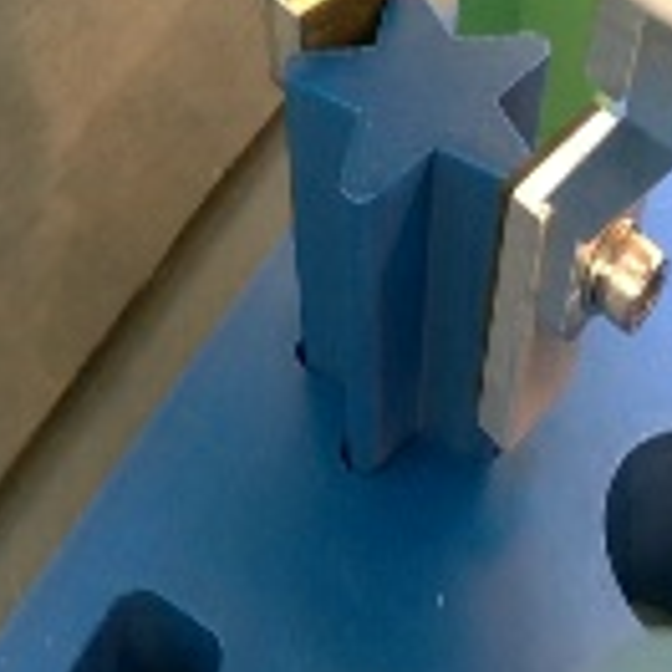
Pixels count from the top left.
Query: Please identify which of the surface at (221, 552) and the surface at (28, 481) is nearest the camera.
1) the surface at (28, 481)
2) the surface at (221, 552)
Result: 2
Query: Which sits closer to the camera, the surface at (129, 150) or the surface at (516, 623), in this frame?
1) the surface at (129, 150)
2) the surface at (516, 623)
Result: 2
Query: What's the distance to the surface at (532, 348) from the camera position?
1) 25.2 cm
2) 17.4 cm
3) 12.0 cm
Result: 3
Query: I'm checking: the surface at (17, 506) further than 49 cm from the camera?
1) No
2) Yes
Result: 1
Query: Please tell me the depth of the surface at (175, 358) as seen from the camera.
1) 14.6 cm
2) 24.3 cm
3) 5.3 cm
4) 8.8 cm
Result: 2
